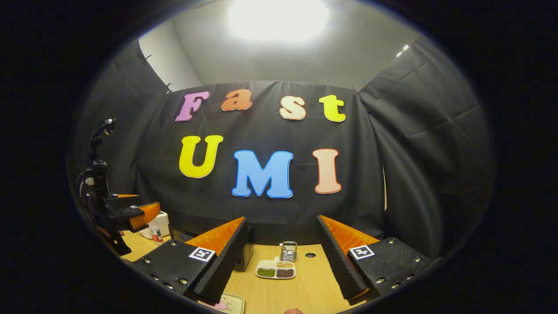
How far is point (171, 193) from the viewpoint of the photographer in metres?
0.717

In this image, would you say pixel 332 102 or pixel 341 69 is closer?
pixel 332 102

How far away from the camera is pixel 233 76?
213.3cm

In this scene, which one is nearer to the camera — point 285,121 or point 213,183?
point 213,183

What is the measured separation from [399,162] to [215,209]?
3.915ft

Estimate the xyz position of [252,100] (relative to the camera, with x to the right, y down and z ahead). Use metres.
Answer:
(-0.213, -0.507, 0.957)

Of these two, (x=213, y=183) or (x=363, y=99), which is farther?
(x=363, y=99)

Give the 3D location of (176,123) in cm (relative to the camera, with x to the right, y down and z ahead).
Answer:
(-84.0, -33.7, 86.1)

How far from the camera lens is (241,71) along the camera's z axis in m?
2.017

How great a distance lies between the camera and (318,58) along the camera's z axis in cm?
171.4

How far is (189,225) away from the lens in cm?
67.4

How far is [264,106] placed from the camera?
93.7 cm

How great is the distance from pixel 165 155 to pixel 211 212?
594 mm

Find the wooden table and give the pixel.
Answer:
(305, 288)

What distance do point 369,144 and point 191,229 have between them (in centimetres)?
136.4

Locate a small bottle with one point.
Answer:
(155,233)

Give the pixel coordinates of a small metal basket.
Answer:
(288,250)

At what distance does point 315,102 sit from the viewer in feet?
3.177

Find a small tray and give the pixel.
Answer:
(229, 303)

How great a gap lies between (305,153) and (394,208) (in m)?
0.727

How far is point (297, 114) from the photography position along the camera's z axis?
2.992ft
